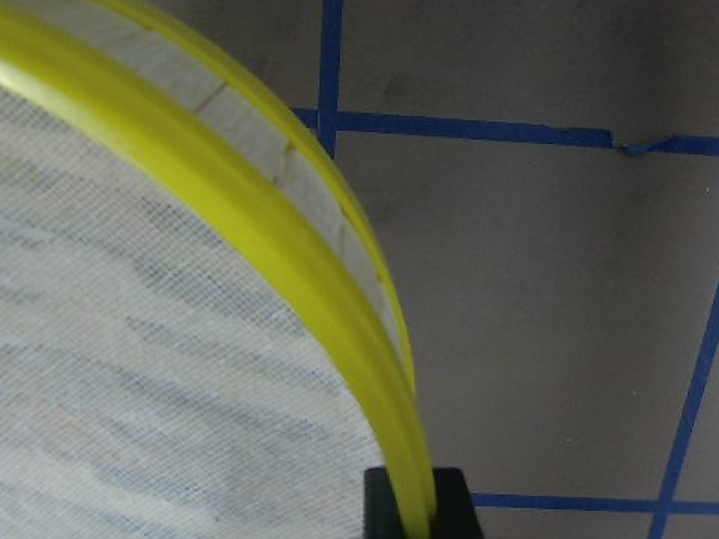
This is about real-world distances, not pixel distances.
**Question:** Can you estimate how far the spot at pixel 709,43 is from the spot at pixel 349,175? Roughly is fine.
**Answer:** approximately 198 millimeters

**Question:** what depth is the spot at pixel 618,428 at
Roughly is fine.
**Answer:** approximately 432 millimeters

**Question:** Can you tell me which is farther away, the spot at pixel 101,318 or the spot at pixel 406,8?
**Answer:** the spot at pixel 406,8

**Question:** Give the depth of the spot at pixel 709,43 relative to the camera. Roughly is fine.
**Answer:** approximately 349 millimeters

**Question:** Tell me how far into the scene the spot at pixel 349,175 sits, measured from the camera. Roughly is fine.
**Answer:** approximately 370 millimeters

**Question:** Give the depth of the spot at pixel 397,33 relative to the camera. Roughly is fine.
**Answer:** approximately 344 millimeters

